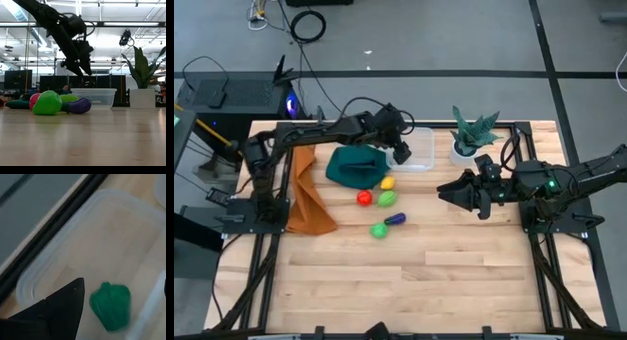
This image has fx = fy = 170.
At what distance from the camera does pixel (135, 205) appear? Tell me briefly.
About 0.258 m from the camera.

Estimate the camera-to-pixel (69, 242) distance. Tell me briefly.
Looks like 0.251 m.

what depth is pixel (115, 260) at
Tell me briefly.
Its depth is about 0.231 m.

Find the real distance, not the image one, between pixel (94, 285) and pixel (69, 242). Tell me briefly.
My estimate is 0.074 m.

